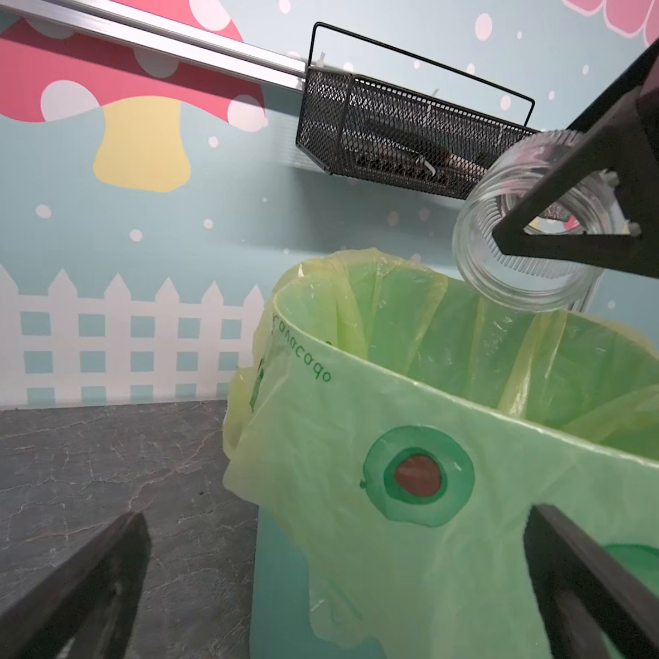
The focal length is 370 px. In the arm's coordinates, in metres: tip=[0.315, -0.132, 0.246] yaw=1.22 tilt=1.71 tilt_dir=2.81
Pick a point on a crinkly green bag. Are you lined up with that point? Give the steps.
Crinkly green bag: at (429, 406)
Spot straight below the gripper: below the picture
Offset right in the picture ≈ 0.032 m
Offset up in the picture ≈ 0.041 m
Picture right, in the arm's axes = (cos(yaw), sin(yaw)) = (cos(1.22), sin(1.22)) = (0.344, 0.939)
Picture up, in the arm's axes = (-sin(yaw), cos(yaw)) = (-0.939, 0.344)
Move = offset right × picture right + offset up × picture up = 0.032 × (0.344, 0.939) + 0.041 × (-0.939, 0.344) = (-0.027, 0.044) m
Target = tip + move = (0.315, -0.132) + (-0.027, 0.044) = (0.288, -0.088) m
Length of the move = √((-0.027)² + 0.044²) = 0.052 m
Lined up (within 0.02 m)? 0.052 ≥ 0.02, so no
